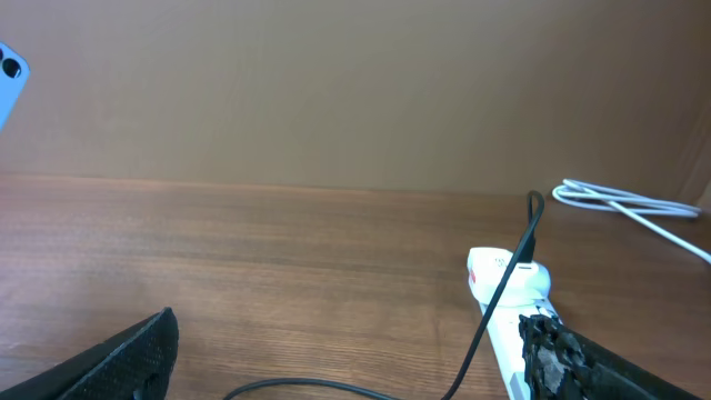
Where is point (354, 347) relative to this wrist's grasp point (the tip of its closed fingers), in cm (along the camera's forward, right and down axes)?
(23.2, 0.3, 10.0)

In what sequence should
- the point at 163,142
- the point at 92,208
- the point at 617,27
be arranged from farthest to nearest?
the point at 163,142
the point at 92,208
the point at 617,27

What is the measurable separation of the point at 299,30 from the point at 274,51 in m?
0.05

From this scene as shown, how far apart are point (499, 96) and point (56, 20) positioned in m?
0.71

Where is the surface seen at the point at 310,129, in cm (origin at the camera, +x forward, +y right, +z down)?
(61.4, -7.1, -11.8)

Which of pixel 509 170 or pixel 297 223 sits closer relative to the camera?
pixel 297 223

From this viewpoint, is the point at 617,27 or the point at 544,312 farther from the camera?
the point at 617,27

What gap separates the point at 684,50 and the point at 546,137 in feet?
0.70

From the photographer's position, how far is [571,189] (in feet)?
2.04

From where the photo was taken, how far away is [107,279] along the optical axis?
40.5 cm

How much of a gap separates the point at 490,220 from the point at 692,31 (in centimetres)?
38.9

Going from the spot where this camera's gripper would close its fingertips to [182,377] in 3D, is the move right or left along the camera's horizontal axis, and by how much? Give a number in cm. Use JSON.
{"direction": "left", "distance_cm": 13.9}

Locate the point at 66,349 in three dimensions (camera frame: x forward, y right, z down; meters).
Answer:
(0.317, -0.254, 0.134)

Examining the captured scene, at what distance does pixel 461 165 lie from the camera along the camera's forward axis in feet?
2.05

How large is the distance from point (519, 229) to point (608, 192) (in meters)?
0.22

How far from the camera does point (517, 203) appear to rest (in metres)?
0.61

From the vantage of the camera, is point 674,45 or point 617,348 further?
point 674,45

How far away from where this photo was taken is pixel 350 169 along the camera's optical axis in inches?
25.25

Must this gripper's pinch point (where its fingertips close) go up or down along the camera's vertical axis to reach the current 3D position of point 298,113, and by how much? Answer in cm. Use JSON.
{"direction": "up", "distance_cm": 17.7}

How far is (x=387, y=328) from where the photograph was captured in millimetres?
349

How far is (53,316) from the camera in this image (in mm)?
353

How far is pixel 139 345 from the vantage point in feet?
0.25

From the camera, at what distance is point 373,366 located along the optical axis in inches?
12.15

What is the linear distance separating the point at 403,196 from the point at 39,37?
2.133 feet

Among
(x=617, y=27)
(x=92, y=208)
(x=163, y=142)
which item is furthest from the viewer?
(x=163, y=142)

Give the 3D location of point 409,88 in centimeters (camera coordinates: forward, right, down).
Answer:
(57.4, 9.1, -17.6)

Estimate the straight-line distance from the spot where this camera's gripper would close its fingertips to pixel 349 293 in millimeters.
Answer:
306
